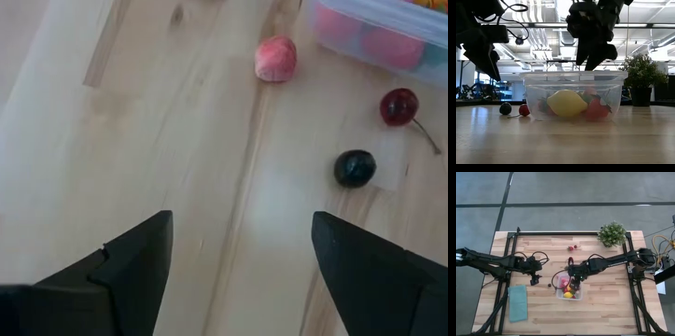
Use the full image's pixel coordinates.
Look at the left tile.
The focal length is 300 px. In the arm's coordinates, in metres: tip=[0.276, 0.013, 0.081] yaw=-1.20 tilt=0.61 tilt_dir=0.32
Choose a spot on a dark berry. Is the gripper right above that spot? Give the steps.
Dark berry: pixel (353, 168)
Where the gripper would land: (228, 236)
Offset right in the image ~ 0.075 m
Offset up in the image ~ 0.037 m
Image right, in the arm's axes = (cos(yaw), sin(yaw)) = (cos(-1.20), sin(-1.20)) = (0.362, -0.932)
Image up, in the arm's axes = (-sin(yaw), cos(yaw)) = (0.932, 0.362)
Move = offset right * image right + offset up * image up = 0.075 * (0.362, -0.932) + 0.037 * (0.932, 0.362) = (0.062, -0.057) m
Target = tip + move = (0.276, 0.013) + (0.062, -0.057) = (0.338, -0.044) m
Distance to move = sqrt(0.062**2 + (-0.057)**2) = 0.084 m
Lined up (within 0.02 m)? 0.084 >= 0.02, so no
